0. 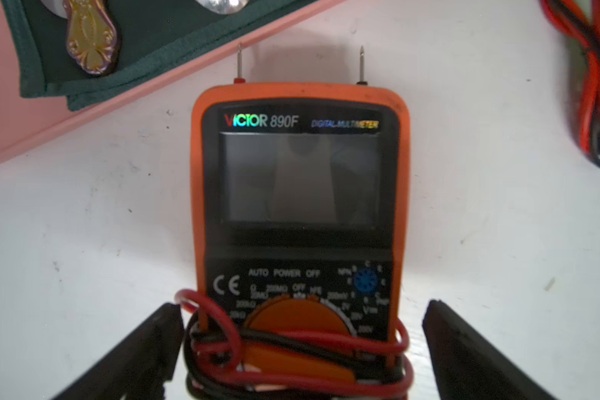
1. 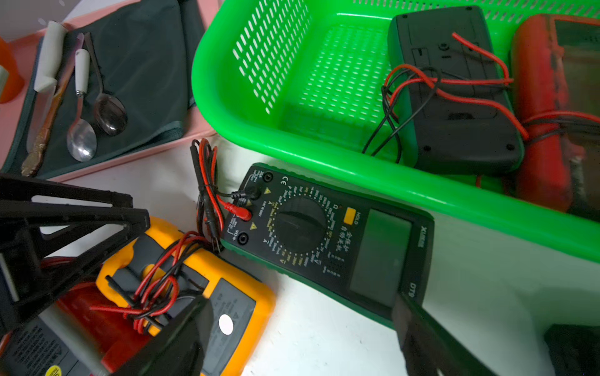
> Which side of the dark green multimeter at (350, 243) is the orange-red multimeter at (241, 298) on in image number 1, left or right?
Left.
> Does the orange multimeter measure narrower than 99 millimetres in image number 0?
Yes.
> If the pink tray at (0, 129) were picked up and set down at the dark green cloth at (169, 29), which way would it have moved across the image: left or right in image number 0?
Right.
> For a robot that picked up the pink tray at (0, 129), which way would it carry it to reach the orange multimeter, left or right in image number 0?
Right.
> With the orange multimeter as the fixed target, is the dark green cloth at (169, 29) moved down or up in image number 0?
Down.
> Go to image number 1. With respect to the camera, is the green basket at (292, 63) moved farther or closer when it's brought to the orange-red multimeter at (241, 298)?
Closer.
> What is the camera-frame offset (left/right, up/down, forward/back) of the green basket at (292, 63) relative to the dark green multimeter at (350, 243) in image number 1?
49 millimetres left; 169 millimetres up; 66 millimetres forward.
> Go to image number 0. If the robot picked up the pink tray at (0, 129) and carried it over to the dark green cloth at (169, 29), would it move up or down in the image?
Up.
